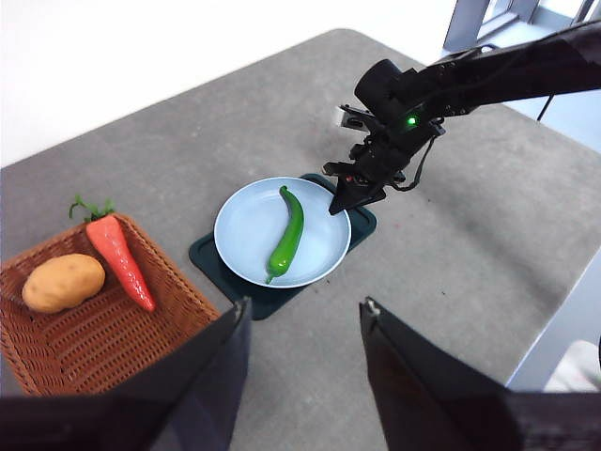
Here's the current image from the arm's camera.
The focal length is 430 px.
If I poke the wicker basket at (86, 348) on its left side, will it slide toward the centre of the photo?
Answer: yes
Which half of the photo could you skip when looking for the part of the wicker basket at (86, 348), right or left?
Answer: right
